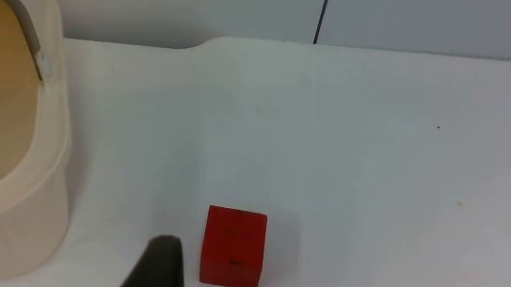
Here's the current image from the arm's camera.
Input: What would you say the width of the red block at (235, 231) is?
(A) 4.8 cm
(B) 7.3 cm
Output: (A) 4.8 cm
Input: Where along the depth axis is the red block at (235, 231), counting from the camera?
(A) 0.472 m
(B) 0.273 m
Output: (A) 0.472 m
